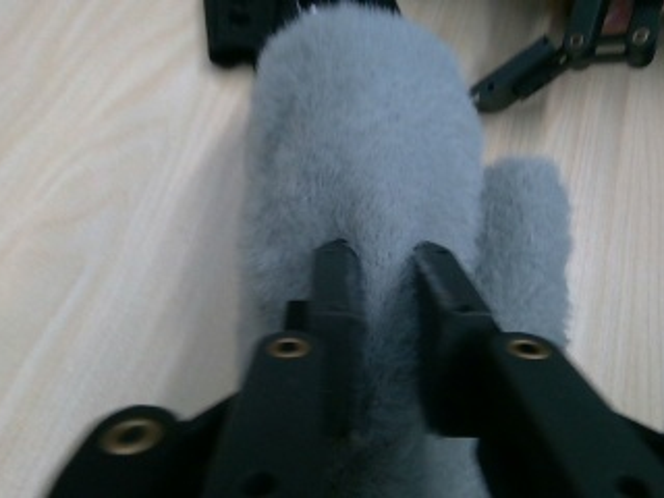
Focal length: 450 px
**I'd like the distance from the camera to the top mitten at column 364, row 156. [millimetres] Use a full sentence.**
The distance from the camera to the top mitten at column 364, row 156 is 121 millimetres.

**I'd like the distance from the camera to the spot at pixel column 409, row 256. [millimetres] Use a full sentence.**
The distance from the camera to the spot at pixel column 409, row 256 is 107 millimetres.

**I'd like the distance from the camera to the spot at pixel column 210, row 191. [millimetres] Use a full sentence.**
The distance from the camera to the spot at pixel column 210, row 191 is 187 millimetres.

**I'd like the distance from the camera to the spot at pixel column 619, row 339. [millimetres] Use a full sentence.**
The distance from the camera to the spot at pixel column 619, row 339 is 183 millimetres.

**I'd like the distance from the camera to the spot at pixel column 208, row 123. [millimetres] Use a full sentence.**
The distance from the camera to the spot at pixel column 208, row 123 is 199 millimetres.

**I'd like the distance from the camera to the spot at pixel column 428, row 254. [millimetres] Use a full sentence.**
The distance from the camera to the spot at pixel column 428, row 254 is 100 millimetres.

